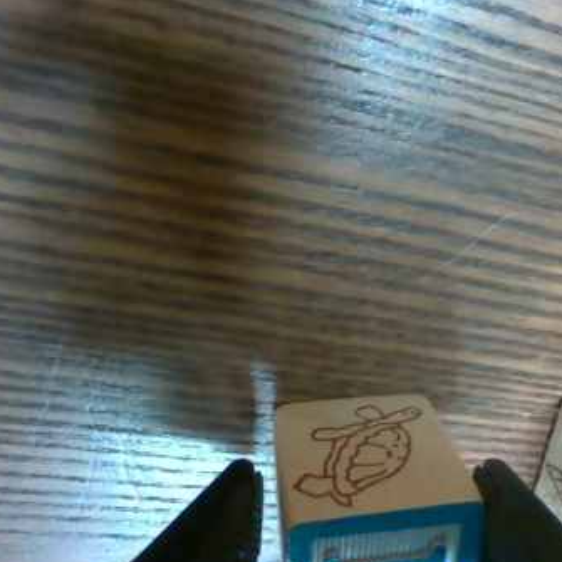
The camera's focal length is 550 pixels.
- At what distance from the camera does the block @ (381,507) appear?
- About 77 mm from the camera.
